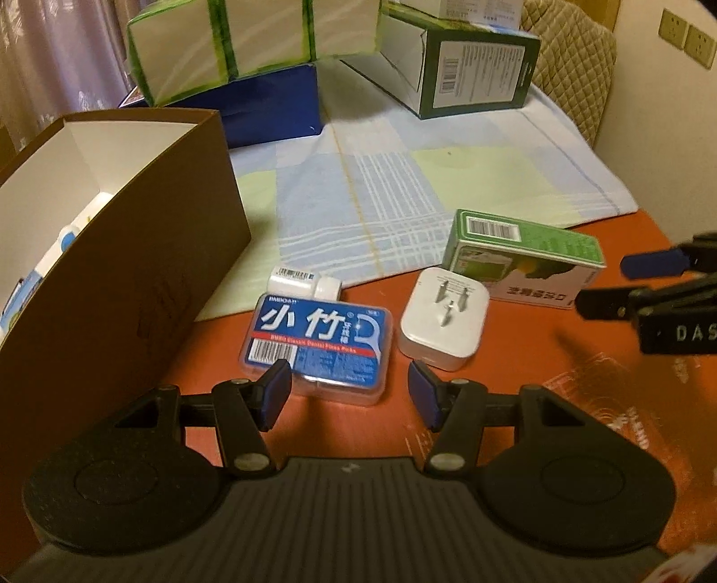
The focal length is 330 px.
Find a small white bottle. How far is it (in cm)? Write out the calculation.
Position in the image: (305, 284)
Edge pixels: (268, 279), (340, 291)
Size in the image = sqrt((340 - 268)**2 + (291 - 279)**2) = 73 px
True size ~ 4.8 cm
Distance = focal length * true size / size in the image = 330 * 4.8 / 73 = 21.7 cm
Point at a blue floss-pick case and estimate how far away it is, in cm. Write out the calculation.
Position in the image: (319, 348)
Edge pixels: (247, 336), (388, 359)
Size in the image = sqrt((388 - 247)**2 + (359 - 336)**2) = 143 px
True size ~ 8.2 cm
Distance = focal length * true size / size in the image = 330 * 8.2 / 143 = 18.9 cm
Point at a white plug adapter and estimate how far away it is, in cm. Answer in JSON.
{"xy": [444, 324], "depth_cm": 19.3}
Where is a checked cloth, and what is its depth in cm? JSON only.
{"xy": [381, 180], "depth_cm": 30.5}
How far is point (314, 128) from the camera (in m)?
0.345
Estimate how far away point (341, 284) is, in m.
0.222
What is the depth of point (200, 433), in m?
0.175
